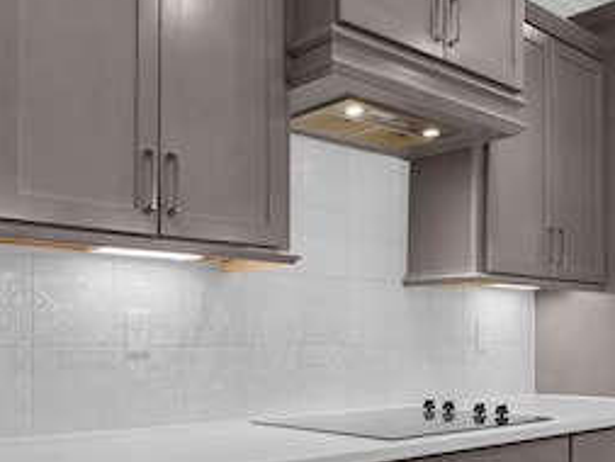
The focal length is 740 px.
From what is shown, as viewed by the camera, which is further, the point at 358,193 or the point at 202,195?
the point at 358,193

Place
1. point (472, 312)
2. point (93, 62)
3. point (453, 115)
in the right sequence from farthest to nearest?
point (472, 312) > point (453, 115) > point (93, 62)

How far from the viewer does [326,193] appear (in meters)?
2.62

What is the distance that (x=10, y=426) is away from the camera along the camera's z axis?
169 centimetres

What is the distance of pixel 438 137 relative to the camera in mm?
2662

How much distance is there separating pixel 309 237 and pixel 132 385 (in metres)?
0.85

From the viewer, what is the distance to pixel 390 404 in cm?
272

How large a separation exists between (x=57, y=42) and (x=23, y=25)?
8cm

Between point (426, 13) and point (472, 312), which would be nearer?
point (426, 13)

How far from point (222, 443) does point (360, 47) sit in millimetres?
1086

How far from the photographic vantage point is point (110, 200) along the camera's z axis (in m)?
1.64

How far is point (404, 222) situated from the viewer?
2921 millimetres

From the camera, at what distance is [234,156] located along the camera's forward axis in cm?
190

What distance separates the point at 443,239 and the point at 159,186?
4.55 feet

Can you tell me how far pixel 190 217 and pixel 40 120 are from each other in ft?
1.37

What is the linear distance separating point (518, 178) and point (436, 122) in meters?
0.62

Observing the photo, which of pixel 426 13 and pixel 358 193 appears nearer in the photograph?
pixel 426 13

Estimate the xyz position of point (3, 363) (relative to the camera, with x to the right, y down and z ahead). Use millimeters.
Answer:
(-742, 320, 1708)

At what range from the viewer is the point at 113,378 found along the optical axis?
1.92 meters

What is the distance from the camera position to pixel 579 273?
10.5 feet

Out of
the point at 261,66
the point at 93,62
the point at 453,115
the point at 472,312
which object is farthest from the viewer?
the point at 472,312

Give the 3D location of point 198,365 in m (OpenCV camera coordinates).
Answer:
(-0.33, 0.40, 2.13)

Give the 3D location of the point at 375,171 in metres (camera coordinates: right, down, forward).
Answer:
(0.23, -0.20, 2.83)
